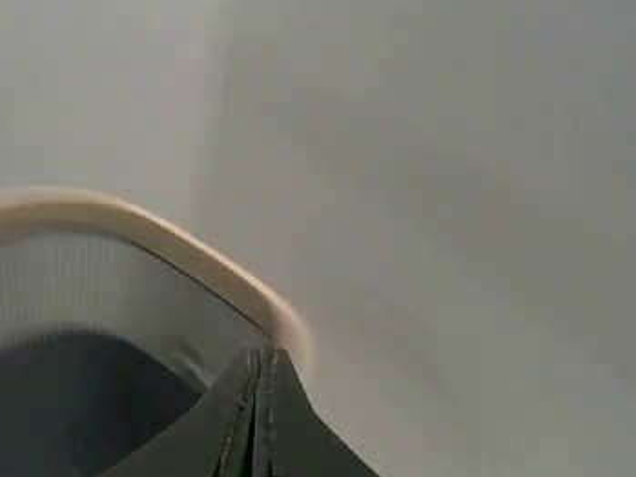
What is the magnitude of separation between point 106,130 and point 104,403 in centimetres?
27.0

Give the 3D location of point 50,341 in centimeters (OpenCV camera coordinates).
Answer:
(-20.0, 7.7, 52.0)

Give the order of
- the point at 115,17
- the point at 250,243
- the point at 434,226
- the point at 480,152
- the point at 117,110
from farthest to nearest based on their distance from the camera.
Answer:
the point at 250,243 > the point at 117,110 > the point at 115,17 > the point at 434,226 > the point at 480,152

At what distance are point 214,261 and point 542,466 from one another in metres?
0.272

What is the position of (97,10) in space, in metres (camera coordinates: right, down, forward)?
(-0.189, -0.195, 0.617)

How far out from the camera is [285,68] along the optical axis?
26.17 inches

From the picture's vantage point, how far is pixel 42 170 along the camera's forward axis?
0.656 metres

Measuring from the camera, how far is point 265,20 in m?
0.676

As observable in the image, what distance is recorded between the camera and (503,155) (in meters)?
0.492

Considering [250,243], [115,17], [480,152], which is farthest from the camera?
[250,243]

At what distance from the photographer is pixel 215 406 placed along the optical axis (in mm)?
109

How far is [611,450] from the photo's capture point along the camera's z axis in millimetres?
456

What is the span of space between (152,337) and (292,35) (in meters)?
0.300

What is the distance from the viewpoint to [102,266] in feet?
1.677

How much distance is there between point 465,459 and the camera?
55.8cm

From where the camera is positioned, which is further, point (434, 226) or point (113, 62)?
point (113, 62)

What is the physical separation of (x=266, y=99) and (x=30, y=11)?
22.1cm

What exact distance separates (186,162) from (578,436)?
18.59 inches

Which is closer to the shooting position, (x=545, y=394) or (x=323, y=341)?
(x=545, y=394)

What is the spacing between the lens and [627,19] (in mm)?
418

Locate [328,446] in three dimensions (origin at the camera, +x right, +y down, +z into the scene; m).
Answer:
(0.001, 0.028, 0.093)

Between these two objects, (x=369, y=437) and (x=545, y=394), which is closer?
(x=545, y=394)

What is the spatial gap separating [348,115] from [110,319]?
0.257m
